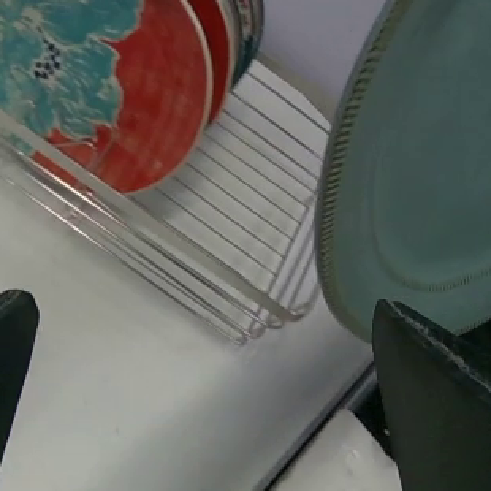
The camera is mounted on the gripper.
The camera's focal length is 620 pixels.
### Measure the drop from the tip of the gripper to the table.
Approx. 349 millimetres.

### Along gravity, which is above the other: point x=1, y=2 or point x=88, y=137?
Point x=1, y=2.

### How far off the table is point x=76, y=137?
Approx. 56 millimetres.

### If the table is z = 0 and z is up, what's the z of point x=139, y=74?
Approx. 138 millimetres.

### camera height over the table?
Approx. 466 millimetres.

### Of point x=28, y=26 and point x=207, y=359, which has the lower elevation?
Point x=207, y=359.

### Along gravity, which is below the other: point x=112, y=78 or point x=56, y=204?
Point x=56, y=204.

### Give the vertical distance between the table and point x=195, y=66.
Approx. 177 millimetres.

